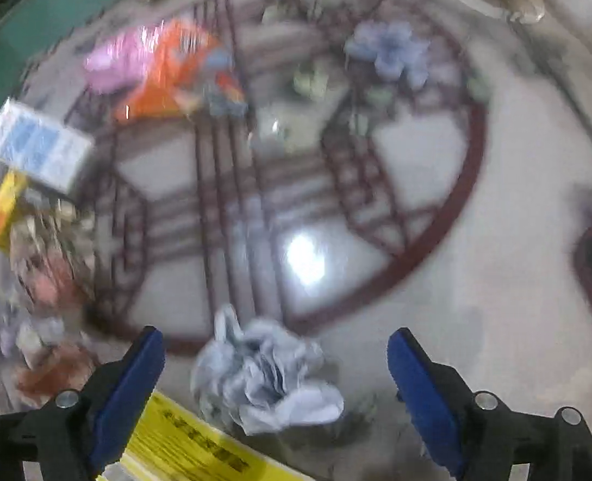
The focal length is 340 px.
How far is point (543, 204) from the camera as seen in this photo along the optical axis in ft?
0.567

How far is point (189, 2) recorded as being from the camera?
1.174 ft

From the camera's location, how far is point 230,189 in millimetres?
222

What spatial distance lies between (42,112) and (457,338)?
21.35 inches

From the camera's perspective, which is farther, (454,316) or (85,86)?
(85,86)

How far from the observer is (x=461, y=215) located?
0.600ft

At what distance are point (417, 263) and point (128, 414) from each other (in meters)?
0.158

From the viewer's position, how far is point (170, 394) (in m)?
0.178

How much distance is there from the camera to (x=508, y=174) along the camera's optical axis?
185 mm

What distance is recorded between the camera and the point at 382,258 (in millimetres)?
184

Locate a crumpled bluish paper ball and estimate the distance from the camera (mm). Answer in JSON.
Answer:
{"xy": [265, 377], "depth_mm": 121}

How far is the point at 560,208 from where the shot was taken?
6.65 inches

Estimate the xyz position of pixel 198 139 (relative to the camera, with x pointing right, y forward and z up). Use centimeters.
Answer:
(-7.5, 24.6, 7.9)

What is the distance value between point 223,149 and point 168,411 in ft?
0.591

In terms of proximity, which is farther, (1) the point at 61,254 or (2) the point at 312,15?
(2) the point at 312,15

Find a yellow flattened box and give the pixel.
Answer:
(199,472)

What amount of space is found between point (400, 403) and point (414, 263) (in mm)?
77

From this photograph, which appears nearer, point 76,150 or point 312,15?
point 76,150

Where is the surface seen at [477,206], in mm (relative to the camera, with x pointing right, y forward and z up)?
(111, 183, 21)
